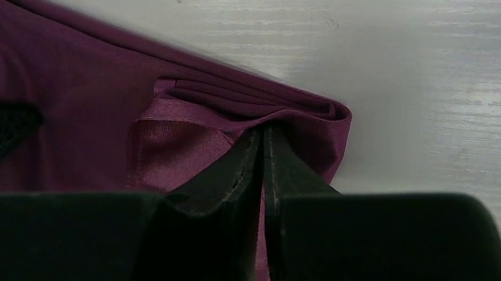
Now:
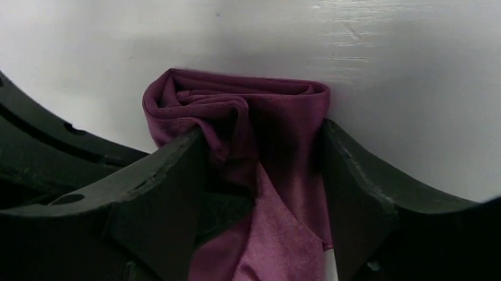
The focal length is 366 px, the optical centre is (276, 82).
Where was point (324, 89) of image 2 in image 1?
moved
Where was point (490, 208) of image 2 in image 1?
on the gripper
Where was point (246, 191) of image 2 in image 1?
moved
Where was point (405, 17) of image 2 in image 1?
[386, 5]
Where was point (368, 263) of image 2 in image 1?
on the gripper
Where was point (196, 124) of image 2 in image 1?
on the gripper
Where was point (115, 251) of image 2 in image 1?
on the gripper
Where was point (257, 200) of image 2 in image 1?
moved
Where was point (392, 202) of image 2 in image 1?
on the gripper
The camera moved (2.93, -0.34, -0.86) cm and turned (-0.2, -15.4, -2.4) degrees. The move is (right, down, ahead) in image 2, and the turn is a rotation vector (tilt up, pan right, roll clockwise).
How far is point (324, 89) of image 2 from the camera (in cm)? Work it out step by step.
Same point in image 1: it moved, so can't triangulate
Estimated depth ≈ 14.1 cm
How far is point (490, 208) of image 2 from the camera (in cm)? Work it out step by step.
Same point in image 1: it moves with the camera, so can't triangulate
Estimated depth ≈ 3.4 cm
